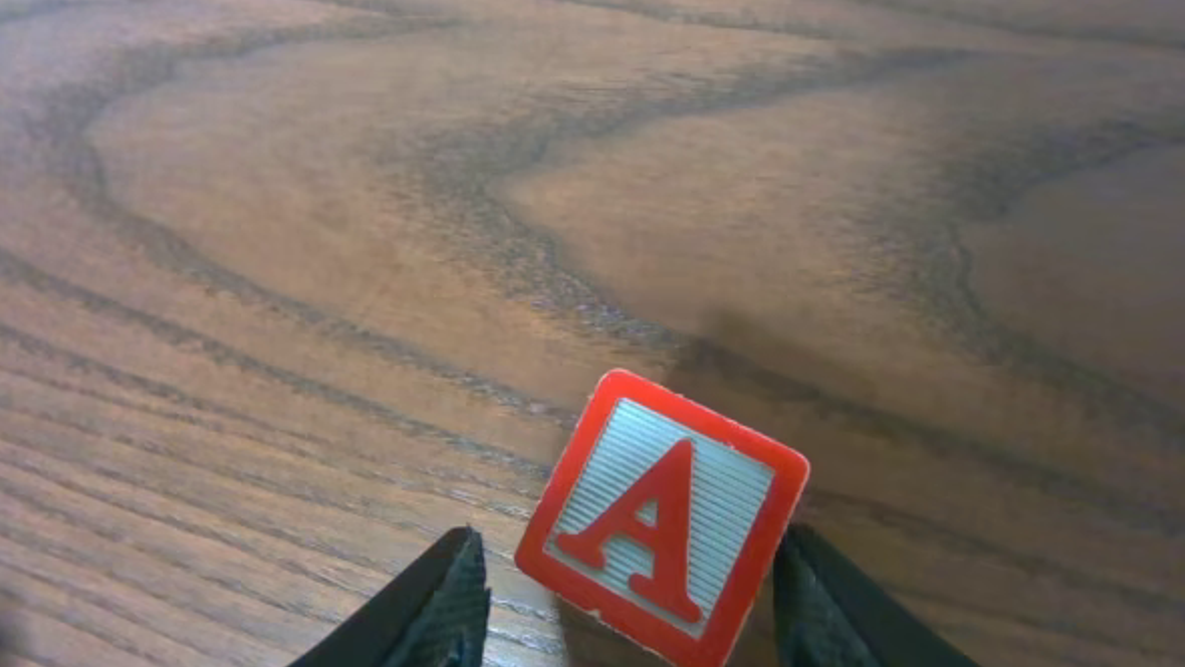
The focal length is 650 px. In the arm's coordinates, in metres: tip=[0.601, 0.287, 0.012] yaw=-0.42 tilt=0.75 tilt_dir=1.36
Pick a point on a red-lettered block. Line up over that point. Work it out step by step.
Red-lettered block: pixel (673, 491)
Going straight down, the gripper lands at: (619, 578)
Gap right in the picture ≈ 0.010 m
Gap up in the picture ≈ 0.011 m
Picture right, in the arm's axes = (cos(yaw), sin(yaw)) = (cos(-0.42), sin(-0.42)) = (0.913, -0.408)
Picture up, in the arm's axes = (-sin(yaw), cos(yaw)) = (0.408, 0.913)
Move = gap right × picture right + gap up × picture up = 0.010 × (0.913, -0.408) + 0.011 × (0.408, 0.913) = (0.014, 0.006) m
New position = tip + move = (0.601, 0.287) + (0.014, 0.006) = (0.615, 0.293) m
Length of the move = √(0.014² + 0.006²) = 0.015 m
Lined up already (within 0.02 m)? 0.015 < 0.02, so yes
